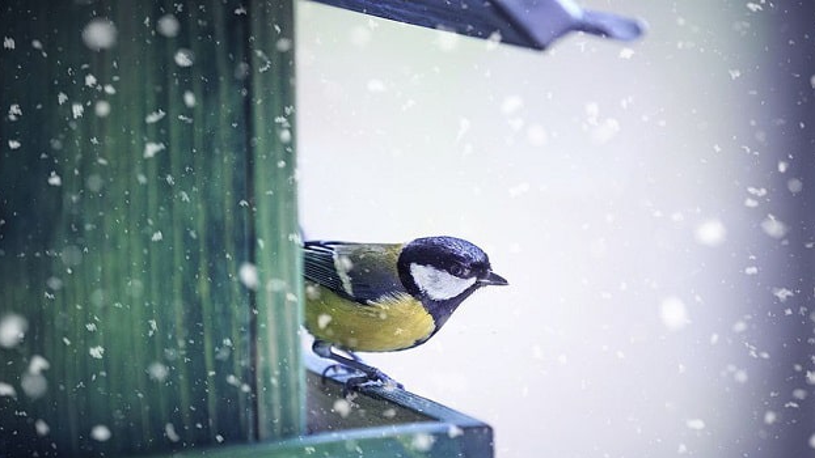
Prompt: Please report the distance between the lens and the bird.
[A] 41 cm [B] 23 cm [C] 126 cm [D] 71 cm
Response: [A] 41 cm

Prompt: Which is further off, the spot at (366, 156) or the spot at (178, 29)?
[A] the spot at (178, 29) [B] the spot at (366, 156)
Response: [B] the spot at (366, 156)

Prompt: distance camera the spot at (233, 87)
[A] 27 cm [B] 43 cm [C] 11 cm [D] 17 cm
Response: [A] 27 cm

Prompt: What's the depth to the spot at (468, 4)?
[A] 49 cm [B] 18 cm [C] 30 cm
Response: [C] 30 cm

